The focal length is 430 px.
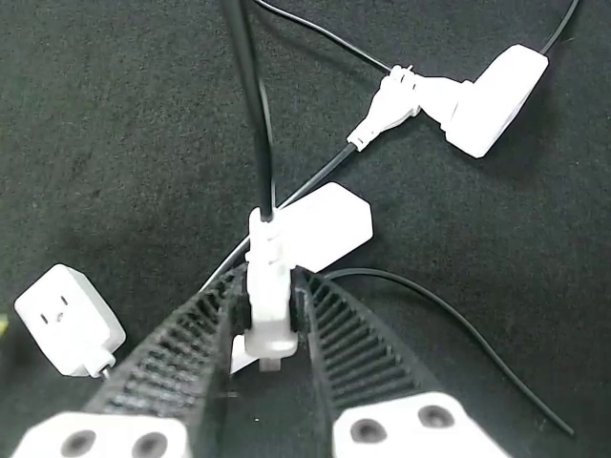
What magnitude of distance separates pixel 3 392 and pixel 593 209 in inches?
11.31

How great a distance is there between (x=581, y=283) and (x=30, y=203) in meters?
0.28

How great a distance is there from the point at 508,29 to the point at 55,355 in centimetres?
27.5

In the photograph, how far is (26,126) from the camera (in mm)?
251

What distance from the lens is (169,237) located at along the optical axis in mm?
220

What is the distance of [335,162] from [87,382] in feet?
0.52

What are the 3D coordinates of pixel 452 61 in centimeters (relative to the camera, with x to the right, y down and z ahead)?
(7.3, -8.9, 23.0)

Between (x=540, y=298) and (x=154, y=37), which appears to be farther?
(x=154, y=37)

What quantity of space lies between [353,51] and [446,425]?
212 mm

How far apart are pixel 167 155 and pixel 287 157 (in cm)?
6.7

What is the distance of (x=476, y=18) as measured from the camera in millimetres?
236

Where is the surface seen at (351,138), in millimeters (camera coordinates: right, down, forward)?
(18, -46, 217)

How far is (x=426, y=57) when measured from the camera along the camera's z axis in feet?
0.76

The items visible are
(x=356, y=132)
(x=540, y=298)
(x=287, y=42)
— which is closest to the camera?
(x=540, y=298)

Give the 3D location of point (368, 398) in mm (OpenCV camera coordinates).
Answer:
(11, 33, 85)

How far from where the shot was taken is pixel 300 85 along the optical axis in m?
0.24

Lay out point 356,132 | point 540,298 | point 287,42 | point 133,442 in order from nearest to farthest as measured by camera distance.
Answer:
point 133,442 → point 540,298 → point 356,132 → point 287,42

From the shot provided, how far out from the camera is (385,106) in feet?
0.70

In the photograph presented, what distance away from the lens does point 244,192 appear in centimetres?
22.2

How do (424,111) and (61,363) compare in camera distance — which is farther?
(424,111)

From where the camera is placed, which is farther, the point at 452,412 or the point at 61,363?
the point at 61,363

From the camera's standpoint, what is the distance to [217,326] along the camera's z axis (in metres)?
0.10

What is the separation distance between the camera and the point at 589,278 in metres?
0.19
